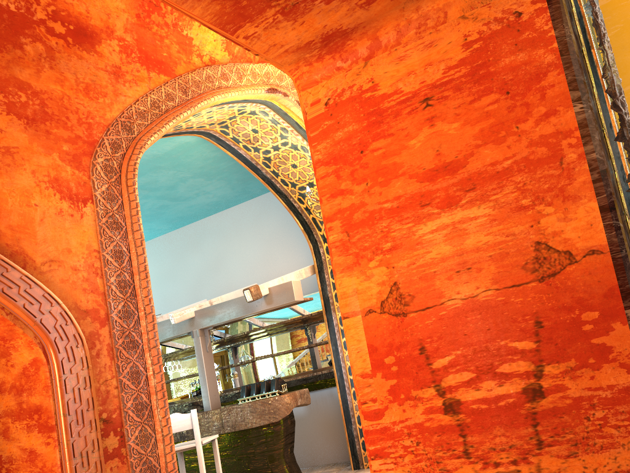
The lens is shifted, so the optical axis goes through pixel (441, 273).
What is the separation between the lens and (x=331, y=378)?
26.1 ft

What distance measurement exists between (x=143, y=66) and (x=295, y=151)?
236 centimetres

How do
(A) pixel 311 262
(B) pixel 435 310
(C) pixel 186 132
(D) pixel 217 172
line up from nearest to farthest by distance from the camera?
(B) pixel 435 310, (C) pixel 186 132, (D) pixel 217 172, (A) pixel 311 262

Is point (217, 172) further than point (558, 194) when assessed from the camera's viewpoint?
Yes

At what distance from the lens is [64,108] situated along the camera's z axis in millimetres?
3468

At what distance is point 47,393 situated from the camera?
300cm

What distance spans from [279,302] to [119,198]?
3060 millimetres

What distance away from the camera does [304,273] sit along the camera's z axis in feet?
24.3

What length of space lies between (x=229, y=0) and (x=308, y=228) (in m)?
5.78

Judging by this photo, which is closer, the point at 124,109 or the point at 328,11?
the point at 328,11

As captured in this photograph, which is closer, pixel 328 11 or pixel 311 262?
pixel 328 11

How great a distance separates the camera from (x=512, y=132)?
1859mm

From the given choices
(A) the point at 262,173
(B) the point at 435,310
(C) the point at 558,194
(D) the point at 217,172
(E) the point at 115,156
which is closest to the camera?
(C) the point at 558,194

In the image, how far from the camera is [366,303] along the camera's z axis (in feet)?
6.82

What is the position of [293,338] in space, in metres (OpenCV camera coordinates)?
(-2.32, 1.01, 8.26)

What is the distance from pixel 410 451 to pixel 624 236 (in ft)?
3.59

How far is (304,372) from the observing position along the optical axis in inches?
321

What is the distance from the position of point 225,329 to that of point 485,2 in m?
8.11

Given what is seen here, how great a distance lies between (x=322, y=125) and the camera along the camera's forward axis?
219cm

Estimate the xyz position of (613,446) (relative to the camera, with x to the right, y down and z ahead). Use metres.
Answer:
(0.57, 0.56, 1.70)

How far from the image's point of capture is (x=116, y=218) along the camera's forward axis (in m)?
3.60

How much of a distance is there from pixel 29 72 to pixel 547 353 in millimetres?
3704

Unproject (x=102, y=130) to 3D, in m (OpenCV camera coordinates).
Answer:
(-2.40, -1.01, 3.68)
